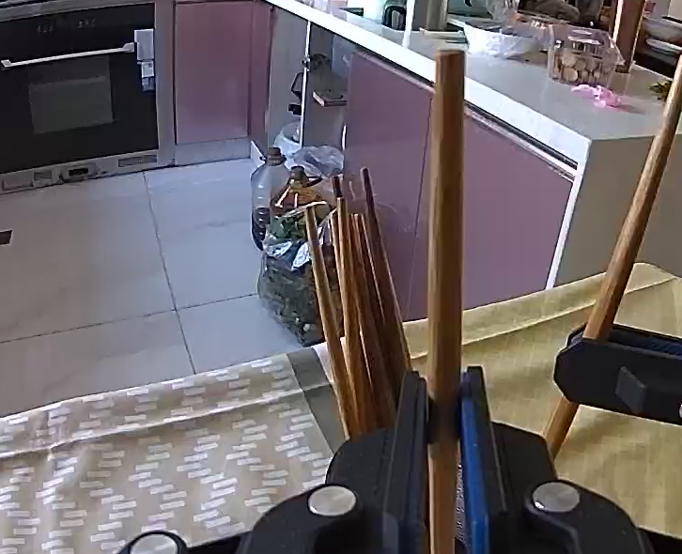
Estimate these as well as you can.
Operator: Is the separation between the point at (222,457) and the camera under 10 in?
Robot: no
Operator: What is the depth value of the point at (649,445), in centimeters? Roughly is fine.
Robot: around 39 cm
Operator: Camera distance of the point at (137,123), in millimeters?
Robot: around 2345 mm
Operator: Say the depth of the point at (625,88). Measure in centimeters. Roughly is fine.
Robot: around 99 cm
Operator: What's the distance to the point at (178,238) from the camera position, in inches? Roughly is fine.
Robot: around 79 in
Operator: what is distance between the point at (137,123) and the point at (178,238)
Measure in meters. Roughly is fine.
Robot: around 0.69 m
